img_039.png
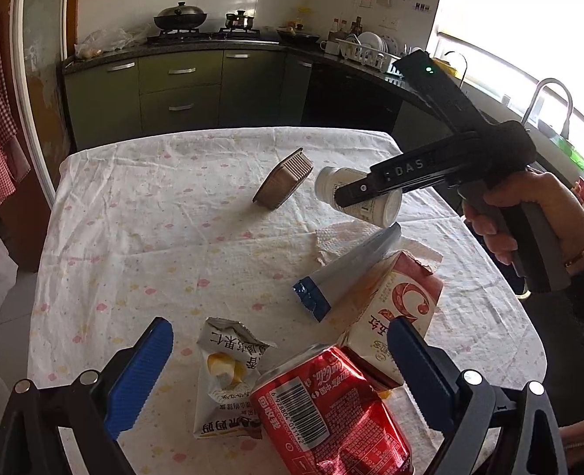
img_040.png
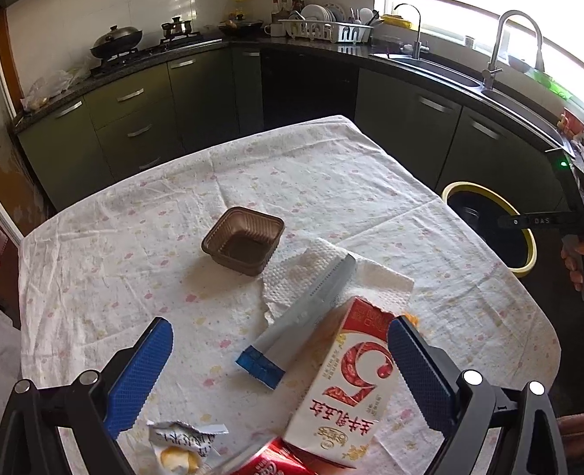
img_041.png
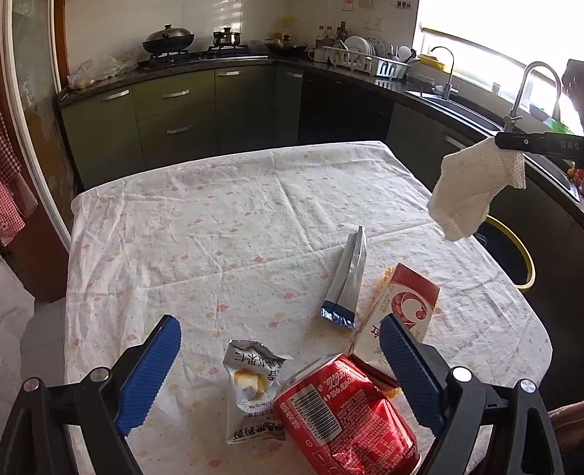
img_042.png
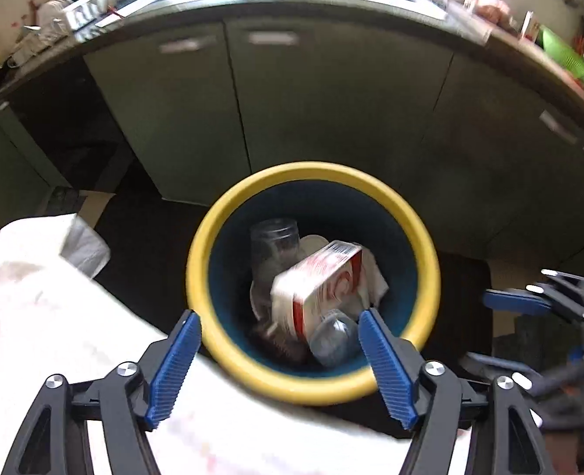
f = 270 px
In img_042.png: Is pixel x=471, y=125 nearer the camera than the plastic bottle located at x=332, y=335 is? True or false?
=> false
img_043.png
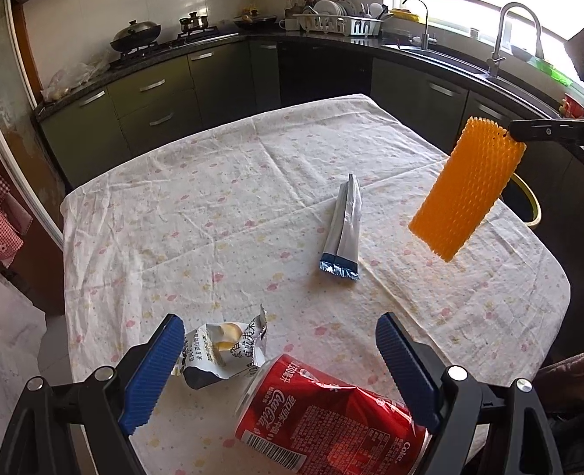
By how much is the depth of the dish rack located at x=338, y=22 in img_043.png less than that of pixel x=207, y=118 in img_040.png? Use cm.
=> 39.0 cm
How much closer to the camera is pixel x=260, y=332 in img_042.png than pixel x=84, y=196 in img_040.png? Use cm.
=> 87.8 cm
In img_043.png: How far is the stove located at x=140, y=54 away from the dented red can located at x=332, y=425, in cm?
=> 179.6 cm
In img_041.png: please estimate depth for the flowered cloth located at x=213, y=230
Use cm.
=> 33.8 cm
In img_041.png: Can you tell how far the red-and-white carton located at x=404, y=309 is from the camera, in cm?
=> 21.5 cm
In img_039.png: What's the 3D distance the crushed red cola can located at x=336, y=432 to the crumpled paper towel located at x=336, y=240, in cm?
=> 21.2 cm
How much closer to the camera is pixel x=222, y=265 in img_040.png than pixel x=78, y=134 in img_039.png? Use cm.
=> 74.8 cm
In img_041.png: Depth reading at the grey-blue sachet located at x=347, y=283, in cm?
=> 26.9 cm
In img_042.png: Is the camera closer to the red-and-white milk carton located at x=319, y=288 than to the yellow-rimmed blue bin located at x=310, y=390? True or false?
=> false
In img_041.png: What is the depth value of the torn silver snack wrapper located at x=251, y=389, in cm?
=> 17.7 cm
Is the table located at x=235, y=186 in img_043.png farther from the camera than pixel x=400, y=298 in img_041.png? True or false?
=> true
